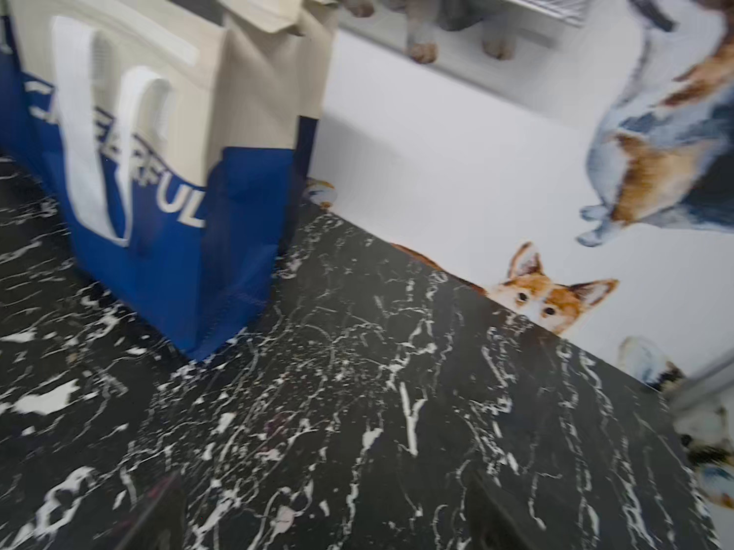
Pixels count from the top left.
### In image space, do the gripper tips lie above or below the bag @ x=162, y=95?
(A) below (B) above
(A)

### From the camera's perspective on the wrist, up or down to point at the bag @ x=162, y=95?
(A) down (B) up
(B)

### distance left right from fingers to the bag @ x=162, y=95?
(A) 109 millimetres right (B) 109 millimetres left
(B)

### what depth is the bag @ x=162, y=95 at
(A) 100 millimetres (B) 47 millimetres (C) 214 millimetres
(C)

